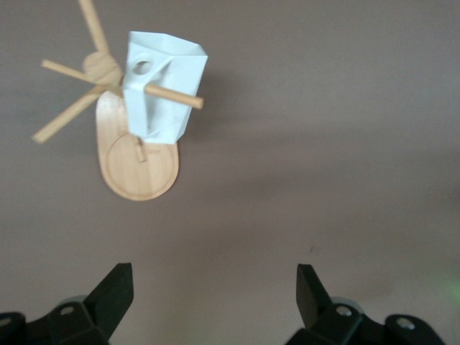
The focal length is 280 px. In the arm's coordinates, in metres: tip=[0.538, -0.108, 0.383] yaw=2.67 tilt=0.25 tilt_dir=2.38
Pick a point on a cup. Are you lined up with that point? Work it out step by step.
Cup: at (183, 73)
Spot straight below the gripper: (179, 177)
Offset right in the picture ≈ -0.002 m
Offset up in the picture ≈ 0.146 m
Picture right, in the arm's axes = (cos(yaw), sin(yaw)) = (cos(2.67), sin(2.67)) = (-0.891, 0.454)
Picture up, in the arm's axes = (-sin(yaw), cos(yaw)) = (-0.454, -0.891)
Move = offset right × picture right + offset up × picture up = -0.002 × (-0.891, 0.454) + 0.146 × (-0.454, -0.891) = (-0.065, -0.131) m
New position = tip + move = (0.538, -0.108) + (-0.065, -0.131) = (0.473, -0.239) m
Distance to move = √((-0.065)² + (-0.131)²) = 0.146 m
Lined up (within 0.02 m)? 0.146 ≥ 0.02, so no
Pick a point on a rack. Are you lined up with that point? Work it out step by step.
Rack: at (137, 162)
Spot straight below the gripper: (179, 177)
Offset right in the picture ≈ -0.074 m
Offset up in the picture ≈ 0.035 m
Picture right, in the arm's axes = (cos(yaw), sin(yaw)) = (cos(2.67), sin(2.67)) = (-0.891, 0.454)
Picture up, in the arm's axes = (-sin(yaw), cos(yaw)) = (-0.454, -0.891)
Move = offset right × picture right + offset up × picture up = -0.074 × (-0.891, 0.454) + 0.035 × (-0.454, -0.891) = (0.050, -0.065) m
New position = tip + move = (0.538, -0.108) + (0.050, -0.065) = (0.588, -0.173) m
Distance to move = √(0.050² + (-0.065)²) = 0.082 m
Lined up (within 0.02 m)? 0.082 ≥ 0.02, so no
